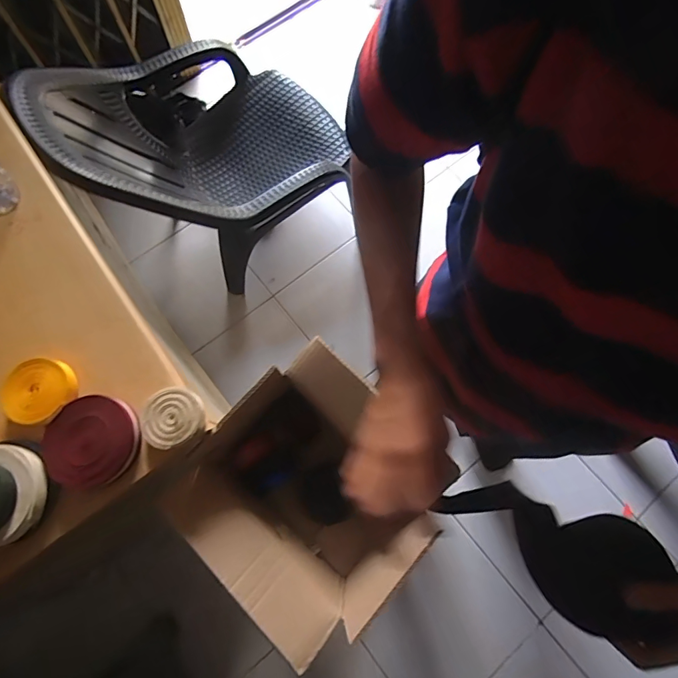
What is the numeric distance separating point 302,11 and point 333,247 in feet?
3.888

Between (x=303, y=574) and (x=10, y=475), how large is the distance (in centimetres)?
40.8

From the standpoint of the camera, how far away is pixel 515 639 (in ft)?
4.045

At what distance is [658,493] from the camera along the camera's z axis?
4.274 feet

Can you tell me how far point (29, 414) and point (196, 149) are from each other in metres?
0.981

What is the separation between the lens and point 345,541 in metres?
0.820

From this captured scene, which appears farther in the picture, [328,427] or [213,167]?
[213,167]

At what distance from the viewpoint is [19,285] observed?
2.187ft

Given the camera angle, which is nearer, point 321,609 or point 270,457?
point 321,609

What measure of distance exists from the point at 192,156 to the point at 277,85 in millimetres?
342

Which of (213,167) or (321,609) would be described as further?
(213,167)

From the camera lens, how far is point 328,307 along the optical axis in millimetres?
1502

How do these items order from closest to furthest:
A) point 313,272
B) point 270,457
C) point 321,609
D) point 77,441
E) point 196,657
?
point 77,441 < point 321,609 < point 270,457 < point 196,657 < point 313,272

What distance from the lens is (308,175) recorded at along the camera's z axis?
107.2 centimetres

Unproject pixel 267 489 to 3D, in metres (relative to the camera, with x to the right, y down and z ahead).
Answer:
(-0.124, 0.259, 0.767)

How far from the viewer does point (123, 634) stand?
1166 millimetres

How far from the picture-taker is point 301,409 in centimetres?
81.6

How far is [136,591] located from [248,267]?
988 millimetres

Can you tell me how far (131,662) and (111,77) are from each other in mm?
1470

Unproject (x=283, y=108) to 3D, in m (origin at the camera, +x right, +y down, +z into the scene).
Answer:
(-0.172, -0.707, 1.333)

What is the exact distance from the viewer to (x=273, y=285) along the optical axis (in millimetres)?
1468

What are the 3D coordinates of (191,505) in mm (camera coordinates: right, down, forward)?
(-216, 242, 646)

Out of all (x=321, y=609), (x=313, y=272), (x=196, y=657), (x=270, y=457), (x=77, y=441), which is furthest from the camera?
(x=313, y=272)
